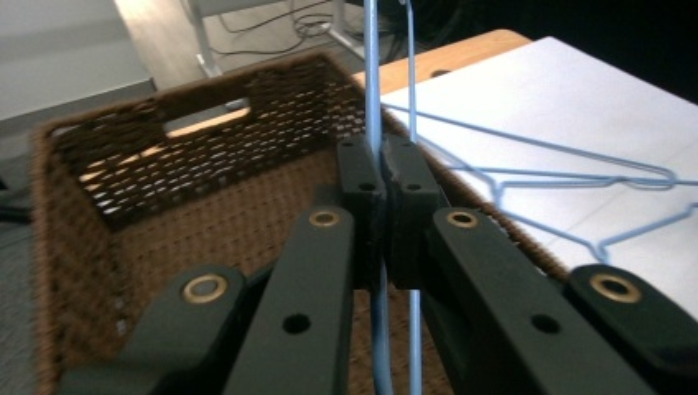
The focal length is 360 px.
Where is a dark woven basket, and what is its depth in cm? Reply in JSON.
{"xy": [158, 201], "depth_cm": 36.6}
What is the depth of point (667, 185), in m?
0.422
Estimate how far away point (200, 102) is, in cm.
32.4
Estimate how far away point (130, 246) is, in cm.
33.4
